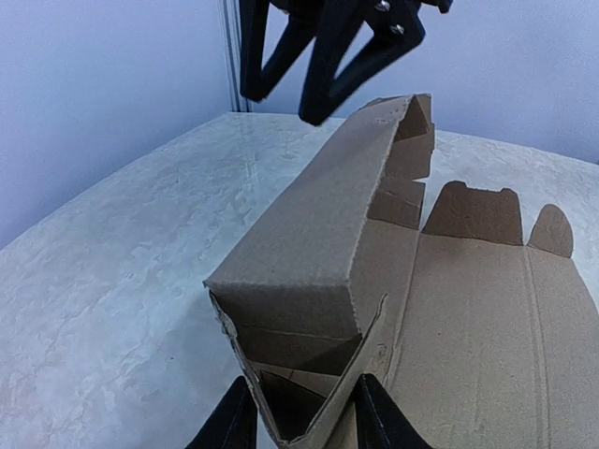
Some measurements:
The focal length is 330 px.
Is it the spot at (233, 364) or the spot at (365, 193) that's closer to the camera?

The spot at (365, 193), by the look of it.

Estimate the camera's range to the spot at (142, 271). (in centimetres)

Around 24.3 centimeters.

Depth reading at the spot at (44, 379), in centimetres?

15.5 centimeters, roughly.

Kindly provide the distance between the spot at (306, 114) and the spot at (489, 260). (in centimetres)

Roughly 17.7 centimeters in a straight line.

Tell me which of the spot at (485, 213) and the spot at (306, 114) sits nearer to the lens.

Closer: the spot at (306, 114)

